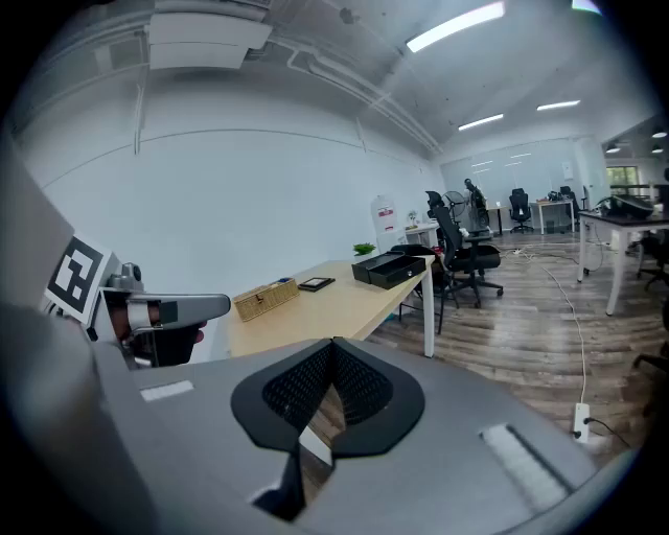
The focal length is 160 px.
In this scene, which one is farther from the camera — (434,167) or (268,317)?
(434,167)

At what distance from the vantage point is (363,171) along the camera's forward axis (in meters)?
1.977

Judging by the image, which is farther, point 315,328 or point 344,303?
point 344,303

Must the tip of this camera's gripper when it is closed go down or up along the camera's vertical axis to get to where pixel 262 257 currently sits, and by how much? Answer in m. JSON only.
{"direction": "up", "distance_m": 0.094}

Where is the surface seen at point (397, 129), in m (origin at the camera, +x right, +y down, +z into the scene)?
(1.432, -3.085, 2.852)

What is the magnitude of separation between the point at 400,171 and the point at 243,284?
317.6 centimetres

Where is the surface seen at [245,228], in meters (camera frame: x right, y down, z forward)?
(-0.686, -0.262, 1.090)

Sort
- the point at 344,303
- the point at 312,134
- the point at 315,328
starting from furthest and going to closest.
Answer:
the point at 312,134
the point at 344,303
the point at 315,328

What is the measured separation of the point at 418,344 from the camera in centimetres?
110.7

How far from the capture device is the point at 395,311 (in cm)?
158.5

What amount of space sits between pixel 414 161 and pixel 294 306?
13.799ft

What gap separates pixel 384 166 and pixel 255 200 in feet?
7.107

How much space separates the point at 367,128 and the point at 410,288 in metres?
2.810

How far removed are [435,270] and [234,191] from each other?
66.30 inches

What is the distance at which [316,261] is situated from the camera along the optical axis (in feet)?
4.859

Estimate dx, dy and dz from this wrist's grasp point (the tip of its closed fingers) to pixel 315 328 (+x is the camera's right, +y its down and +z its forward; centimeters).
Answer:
(-5.3, 14.3, 33.9)

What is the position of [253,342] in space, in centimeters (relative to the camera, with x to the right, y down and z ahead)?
(-26.0, 25.2, 43.6)

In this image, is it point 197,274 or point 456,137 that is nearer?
point 197,274

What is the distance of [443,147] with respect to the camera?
3424 millimetres

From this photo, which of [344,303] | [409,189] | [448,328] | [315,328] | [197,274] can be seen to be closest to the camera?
[315,328]

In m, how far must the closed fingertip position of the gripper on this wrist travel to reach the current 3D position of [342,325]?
0.347

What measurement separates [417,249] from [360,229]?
2.937 feet

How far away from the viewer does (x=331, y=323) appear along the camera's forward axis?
45.6 centimetres

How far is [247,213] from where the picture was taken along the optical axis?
3.598ft

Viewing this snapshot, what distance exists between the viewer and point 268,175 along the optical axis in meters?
1.190

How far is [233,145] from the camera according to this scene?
3.235ft

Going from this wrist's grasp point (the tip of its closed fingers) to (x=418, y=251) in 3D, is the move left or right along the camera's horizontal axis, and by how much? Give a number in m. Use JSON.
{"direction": "right", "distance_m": 0.632}
